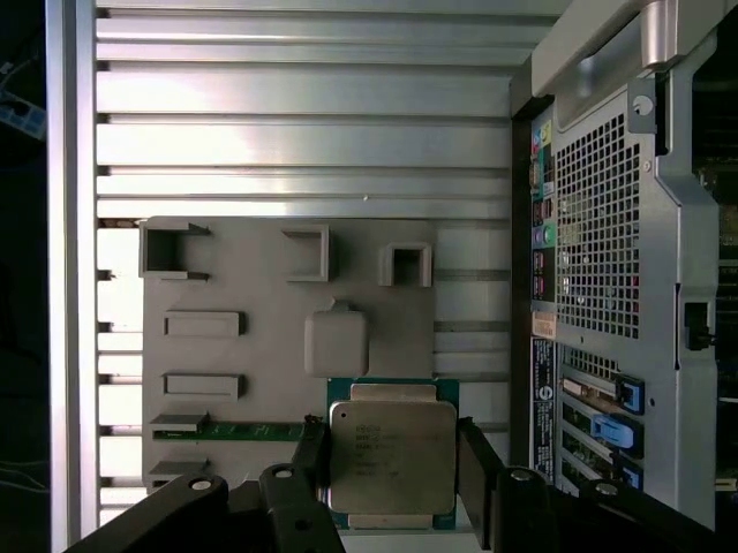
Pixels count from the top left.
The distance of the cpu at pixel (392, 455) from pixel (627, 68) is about 20.9 cm.
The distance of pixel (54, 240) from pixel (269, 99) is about 19.4 cm.
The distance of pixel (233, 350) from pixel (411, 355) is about 13.3 cm.
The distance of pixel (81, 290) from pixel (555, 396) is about 36.5 cm.
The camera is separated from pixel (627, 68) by 21.7 cm.
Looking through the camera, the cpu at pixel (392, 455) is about 14.9 cm away.
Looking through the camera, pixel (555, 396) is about 33.6 cm away.
